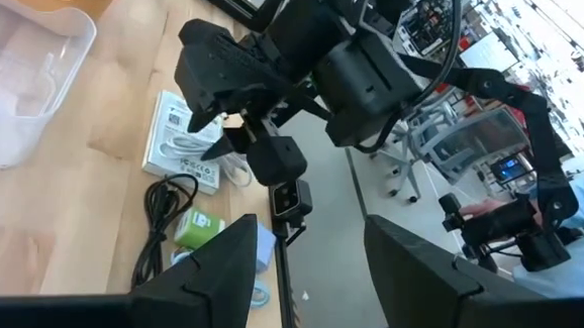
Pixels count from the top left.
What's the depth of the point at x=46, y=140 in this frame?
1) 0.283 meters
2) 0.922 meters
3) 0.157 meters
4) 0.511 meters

1

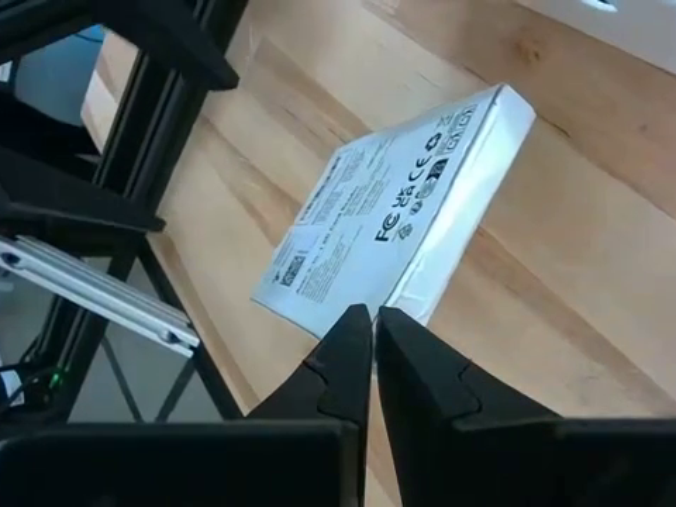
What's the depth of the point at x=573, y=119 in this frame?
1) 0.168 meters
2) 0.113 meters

1

